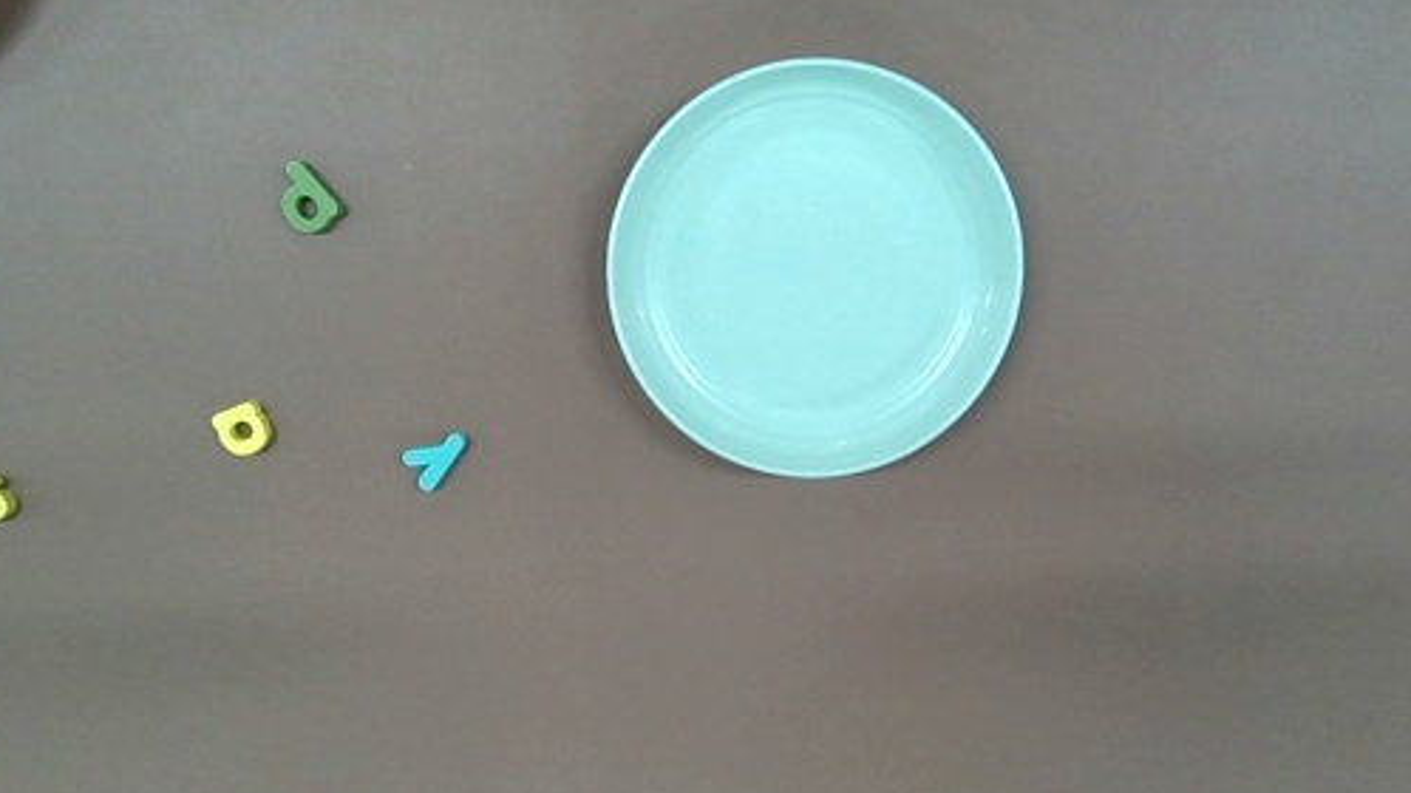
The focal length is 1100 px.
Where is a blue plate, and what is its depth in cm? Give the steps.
Pixel: (820, 239)
Endpoints: (814, 60), (814, 477)
Size in the image = 477 - 60 = 417 px
True size ≈ 19.8 cm
Depth = focal length * true size / size in the image = 1100 * 19.8 / 417 = 52.2 cm
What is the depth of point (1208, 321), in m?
0.553
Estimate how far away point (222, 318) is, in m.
0.552
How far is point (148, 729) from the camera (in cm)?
60.2
